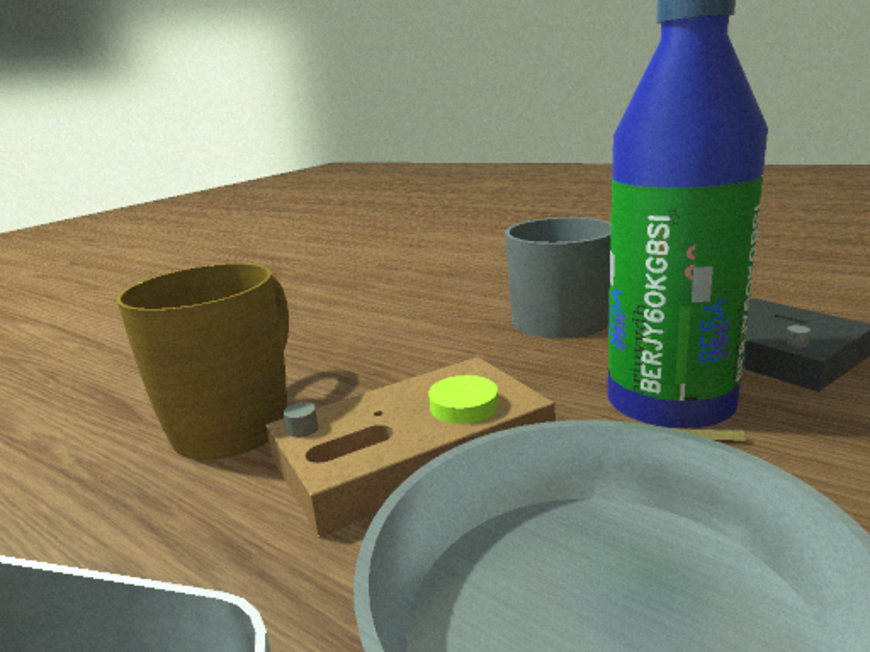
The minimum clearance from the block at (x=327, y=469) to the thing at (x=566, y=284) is 79 mm.
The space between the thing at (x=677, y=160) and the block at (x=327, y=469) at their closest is 42 mm.
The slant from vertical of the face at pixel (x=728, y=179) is 1°.
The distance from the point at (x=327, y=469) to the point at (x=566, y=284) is 203 mm.
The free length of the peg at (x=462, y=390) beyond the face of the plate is 8 mm.
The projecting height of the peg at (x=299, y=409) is 10 mm.
